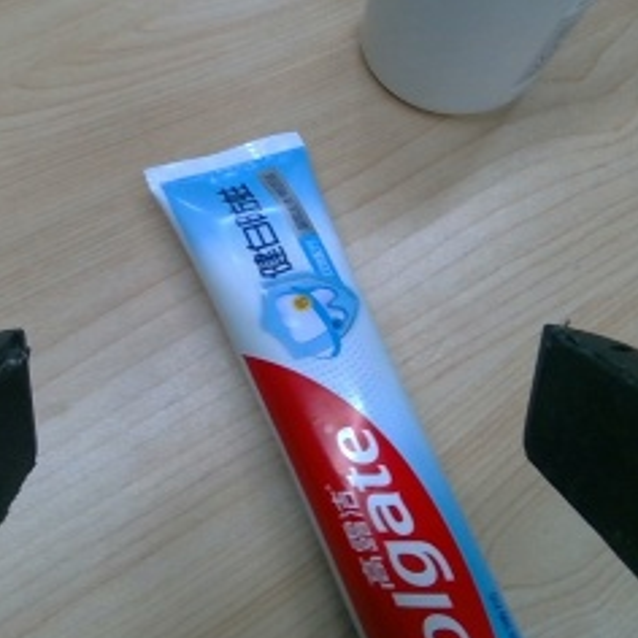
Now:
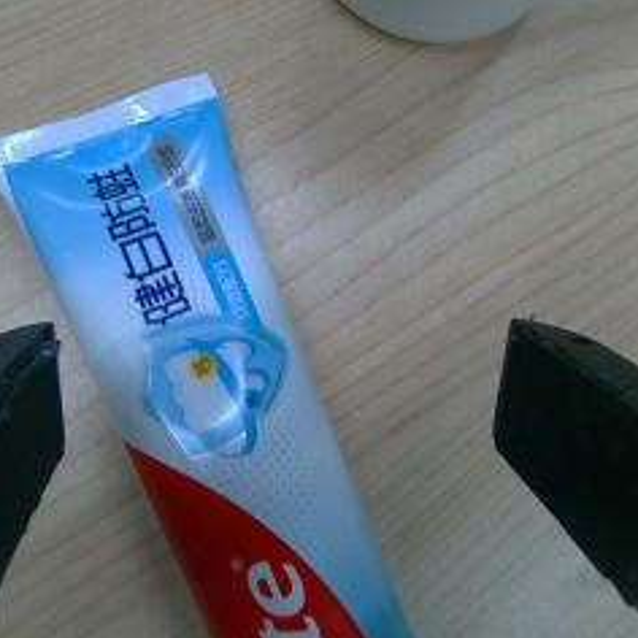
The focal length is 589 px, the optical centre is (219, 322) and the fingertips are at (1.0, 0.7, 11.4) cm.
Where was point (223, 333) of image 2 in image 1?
[315, 284]
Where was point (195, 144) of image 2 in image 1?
[291, 173]
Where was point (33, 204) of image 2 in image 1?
[183, 205]
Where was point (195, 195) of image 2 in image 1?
[293, 201]
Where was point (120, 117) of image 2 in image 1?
[240, 156]
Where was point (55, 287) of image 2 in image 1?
[198, 255]
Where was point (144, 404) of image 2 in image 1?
[262, 325]
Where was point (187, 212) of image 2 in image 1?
[288, 211]
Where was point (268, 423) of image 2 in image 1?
[349, 340]
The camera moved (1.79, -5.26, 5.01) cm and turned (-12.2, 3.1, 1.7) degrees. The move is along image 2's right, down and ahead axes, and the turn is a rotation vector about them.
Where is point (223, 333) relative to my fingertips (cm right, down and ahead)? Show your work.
Same point in image 1: (315, 284)
Lens distortion: small
Without the rotation = (315, 284) rotated by (12.2, -3.1, -1.7) degrees = (282, 153)
Shift in y = 153 - 333 = -180 px
Pixels from centre = 153 - 322 = -169 px
Depth = (focal length × move down - pixels from centre × move ahead) / shift = (589 × (-5.26) - (-169) × 5.01) / (-180) = (-3098.14 - (-846.69)) / (-180) = -2251.45 / (-180) = 12.5 cm
Right of the camera = (x - centre x) × depth / focal length = (223 - 219) × 12.5 / 589 = 0.1 cm
Down from the camera = (y - centre y) × depth / focal length = (333 - 322) × 12.5 / 589 = 0.2 cm
From the fingertips = (right, down, depth) - fingertips = (0.1, 0.2, 12.5) - (1.0, 0.7, 11.4) = (-0.9, -0.5, 1.1) cm
Would closing now pinch that exact spot? maybe
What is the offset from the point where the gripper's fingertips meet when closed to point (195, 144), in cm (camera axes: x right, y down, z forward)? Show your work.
Same point in image 1: (291, 173)
Lens distortion: small
Without the rotation = (291, 173) rotated by (12.2, -3.1, -1.7) degrees = (257, 29)
Shift in y = 29 - 144 = -115 px
Pixels from centre = 29 - 322 = -293 px
Depth = (focal length × move down - pixels from centre × move ahead) / shift = (589 × (-5.26) - (-293) × 5.01) / (-115) = (-3098.14 - (-1467.93)) / (-115) = -1630.21 / (-115) = 14.2 cm
Right of the camera = (x - centre x) × depth / focal length = (195 - 219) × 14.2 / 589 = -0.6 cm
Down from the camera = (y - centre y) × depth / focal length = (144 - 322) × 14.2 / 589 = -4.3 cm
From the fingertips = (right, down, depth) - fingertips = (-0.6, -4.3, 14.2) - (1.0, 0.7, 11.4) = (-1.6, -5.0, 2.8) cm
Would closing now pinch that exact spot? no
